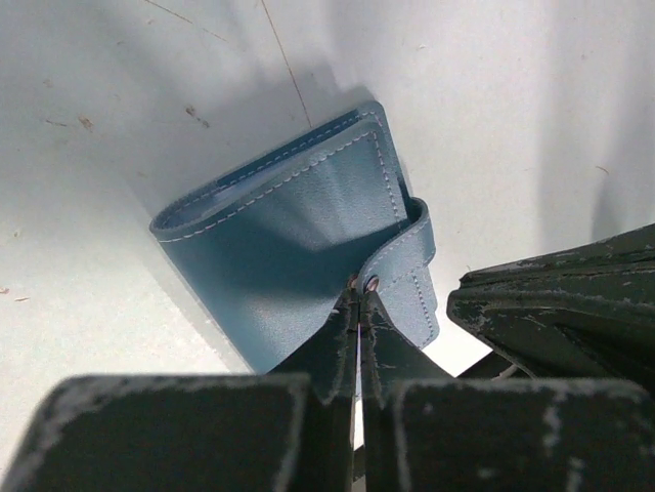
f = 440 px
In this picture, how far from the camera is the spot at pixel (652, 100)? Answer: 8.3 in
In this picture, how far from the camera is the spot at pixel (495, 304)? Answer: 4.3 in
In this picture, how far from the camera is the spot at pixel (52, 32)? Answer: 4.0 in
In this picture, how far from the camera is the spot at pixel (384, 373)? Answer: 3.2 in
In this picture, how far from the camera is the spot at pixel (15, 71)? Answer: 4.1 in
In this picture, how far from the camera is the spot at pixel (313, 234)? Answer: 5.4 in
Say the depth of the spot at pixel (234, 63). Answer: 4.8 in
